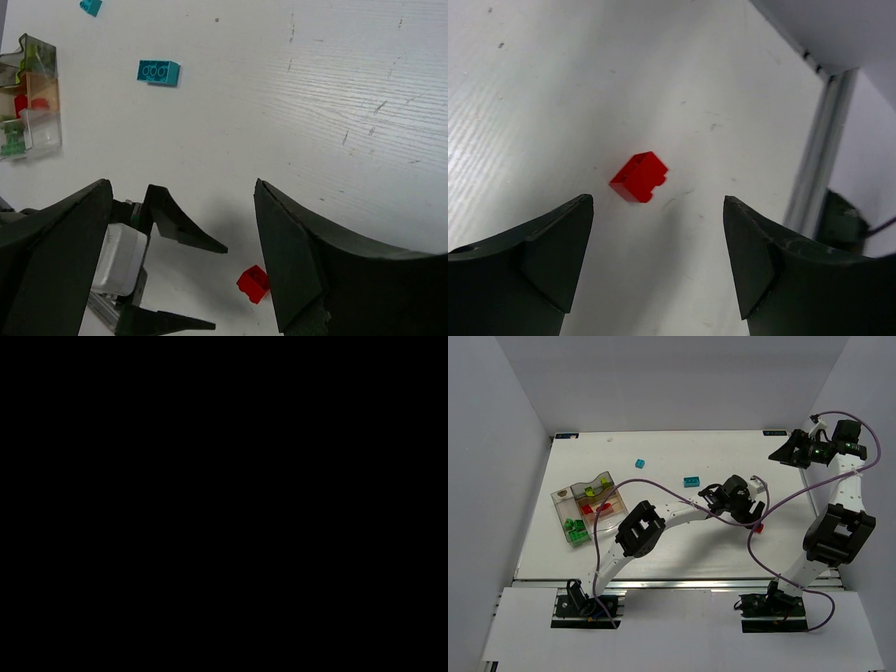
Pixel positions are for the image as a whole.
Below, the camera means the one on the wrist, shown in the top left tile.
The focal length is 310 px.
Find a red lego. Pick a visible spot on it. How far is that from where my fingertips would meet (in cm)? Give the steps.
Where the fingertips would meet: at (183, 186), depth ≈ 14.9 cm
Red lego: at (253, 283), depth ≈ 34.1 cm
Forward = object depth − fingertip depth = 34.1 − 14.9 = 19.2 cm
Right of the fingertips ≈ 6.9 cm
Down from the fingertips ≈ 13.0 cm
Straight-line distance = √(forward² + right² + down²) = √(19.2² + 6.9² + 13.0²) = 24.2 cm
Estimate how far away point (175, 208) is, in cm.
29.5
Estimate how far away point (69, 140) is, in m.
0.623
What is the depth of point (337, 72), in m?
0.324
